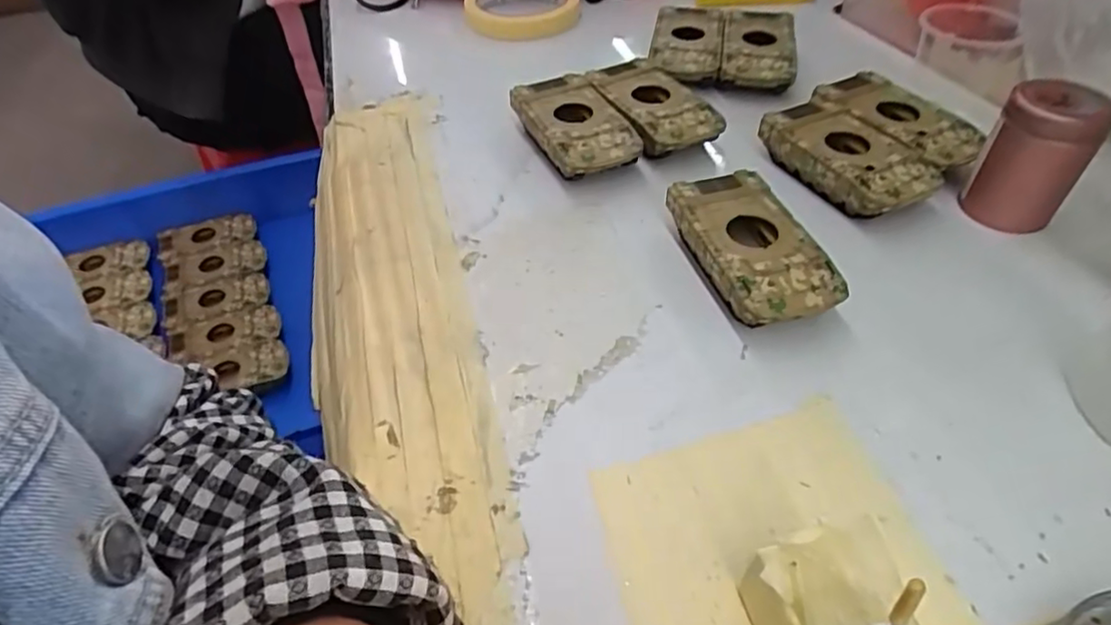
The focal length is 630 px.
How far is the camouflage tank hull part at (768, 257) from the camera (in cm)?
30.6
